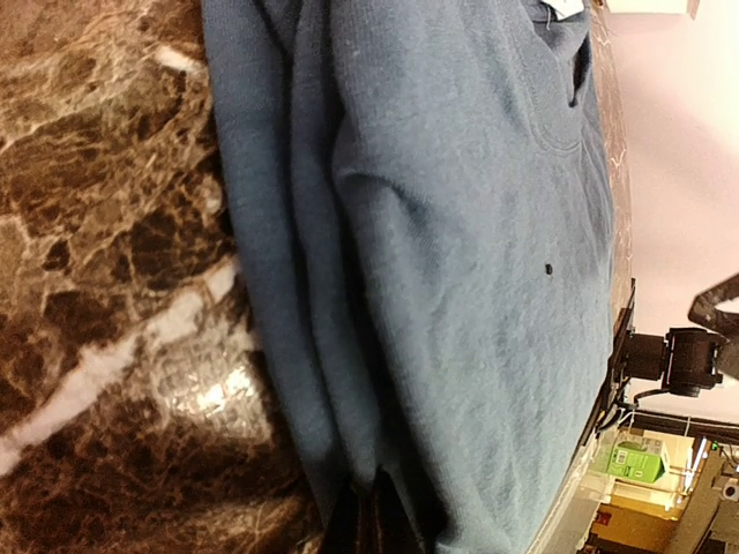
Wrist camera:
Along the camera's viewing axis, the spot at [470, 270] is 10.4 cm out.
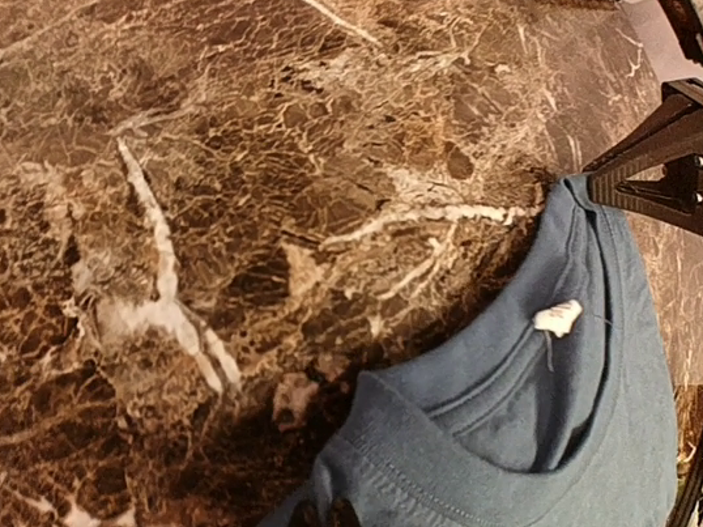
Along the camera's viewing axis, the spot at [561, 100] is 24.7 cm out.
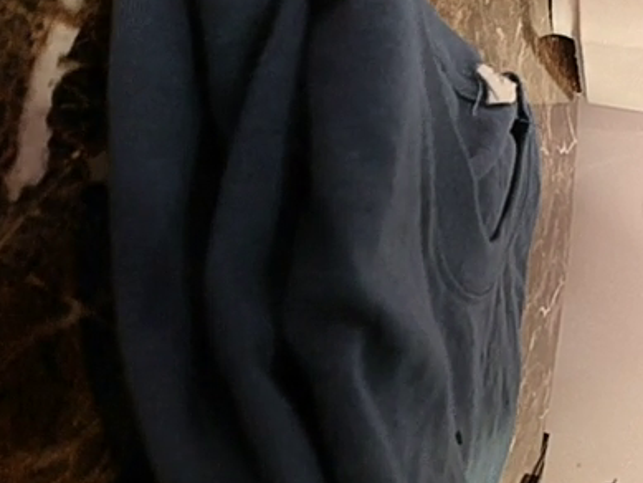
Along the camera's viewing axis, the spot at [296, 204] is 8.6 cm out.
